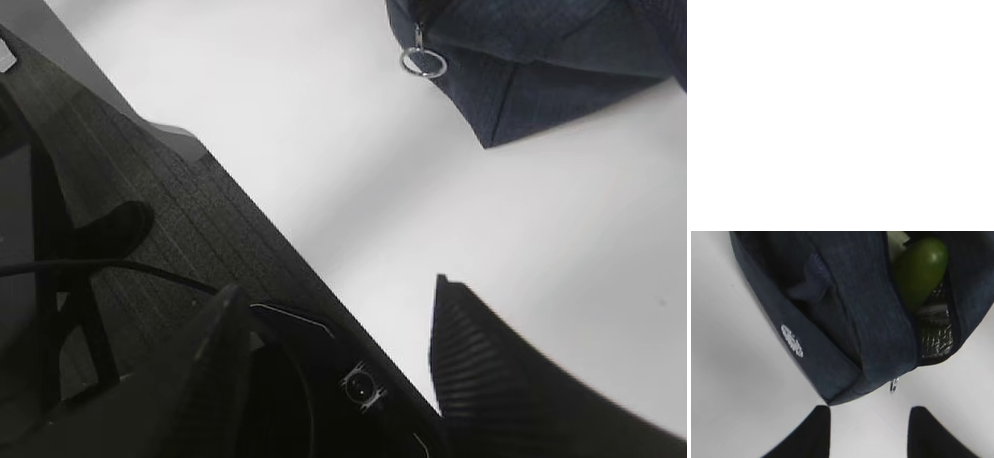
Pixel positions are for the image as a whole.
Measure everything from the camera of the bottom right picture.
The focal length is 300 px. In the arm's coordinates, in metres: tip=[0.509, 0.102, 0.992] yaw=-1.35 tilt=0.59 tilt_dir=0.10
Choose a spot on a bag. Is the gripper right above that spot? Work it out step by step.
Bag: pixel (847, 307)
Going straight down, the gripper lands at: (852, 415)
Gap right in the image ≈ -0.010 m
Gap up in the image ≈ 0.058 m
Image right, in the arm's axes = (cos(yaw), sin(yaw)) = (cos(-1.35), sin(-1.35)) = (0.219, -0.976)
Image up, in the arm's axes = (-sin(yaw), cos(yaw)) = (0.976, 0.219)
Move = gap right × image right + gap up × image up = -0.010 × (0.219, -0.976) + 0.058 × (0.976, 0.219) = (0.054, 0.022) m
Target = tip + move = (0.509, 0.102) + (0.054, 0.022) = (0.563, 0.124) m
Length of the move = √(0.054² + 0.022²) = 0.058 m
Lined up (within 0.02 m)? 0.058 ≥ 0.02, so no
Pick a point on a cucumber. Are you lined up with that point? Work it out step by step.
Cucumber: pixel (920, 267)
Going straight down, the gripper lands at: (852, 415)
Gap right in the image ≈ 0.039 m
Gap up in the image ≈ 0.101 m
Image right, in the arm's axes = (cos(yaw), sin(yaw)) = (cos(-1.35), sin(-1.35)) = (0.219, -0.976)
Image up, in the arm's axes = (-sin(yaw), cos(yaw)) = (0.976, 0.219)
Move = gap right × image right + gap up × image up = 0.039 × (0.219, -0.976) + 0.101 × (0.976, 0.219) = (0.107, -0.016) m
Target = tip + move = (0.509, 0.102) + (0.107, -0.016) = (0.616, 0.086) m
Length of the move = √(0.107² + (-0.016)²) = 0.108 m
Lined up (within 0.02 m)? 0.108 ≥ 0.02, so no
